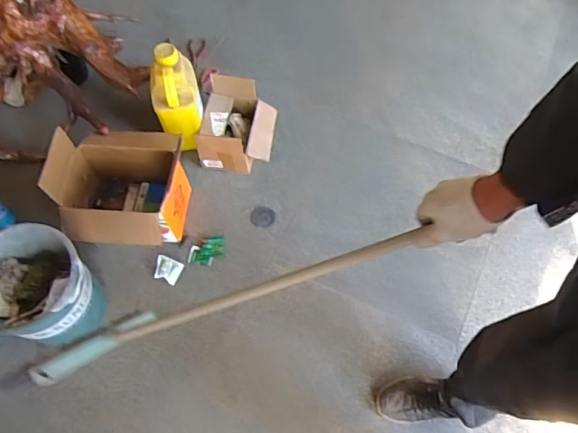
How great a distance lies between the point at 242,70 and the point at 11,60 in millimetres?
749

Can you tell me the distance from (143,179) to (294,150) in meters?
0.492

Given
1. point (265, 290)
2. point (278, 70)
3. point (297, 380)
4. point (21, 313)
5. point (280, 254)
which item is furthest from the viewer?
point (278, 70)

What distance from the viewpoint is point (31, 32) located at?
143.8cm

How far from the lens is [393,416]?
1.120 m

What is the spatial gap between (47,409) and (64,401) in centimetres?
4.2

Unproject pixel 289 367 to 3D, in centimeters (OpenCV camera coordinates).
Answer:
(0.1, 39.8, 122.1)

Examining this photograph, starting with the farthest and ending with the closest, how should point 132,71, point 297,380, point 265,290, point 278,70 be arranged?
1. point 278,70
2. point 132,71
3. point 297,380
4. point 265,290

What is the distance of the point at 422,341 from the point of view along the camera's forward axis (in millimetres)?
1247

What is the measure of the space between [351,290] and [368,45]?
1024 mm

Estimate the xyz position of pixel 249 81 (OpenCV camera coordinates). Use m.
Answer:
(-0.126, -0.431, 1.515)

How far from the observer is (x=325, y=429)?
1.149 metres

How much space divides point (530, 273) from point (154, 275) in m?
1.078

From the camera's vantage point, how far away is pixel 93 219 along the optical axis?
4.098 feet

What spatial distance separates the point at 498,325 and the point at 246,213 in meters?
0.861

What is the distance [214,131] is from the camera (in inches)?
61.13

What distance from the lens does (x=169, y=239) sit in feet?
4.535

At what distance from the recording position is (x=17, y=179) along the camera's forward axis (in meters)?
1.607

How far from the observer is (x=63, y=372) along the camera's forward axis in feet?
2.463

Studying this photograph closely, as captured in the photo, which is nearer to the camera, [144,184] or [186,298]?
[186,298]

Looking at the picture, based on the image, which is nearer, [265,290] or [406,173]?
[265,290]

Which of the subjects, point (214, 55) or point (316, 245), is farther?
point (214, 55)

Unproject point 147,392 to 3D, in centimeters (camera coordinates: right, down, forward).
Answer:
(-36.0, 44.8, 118.2)
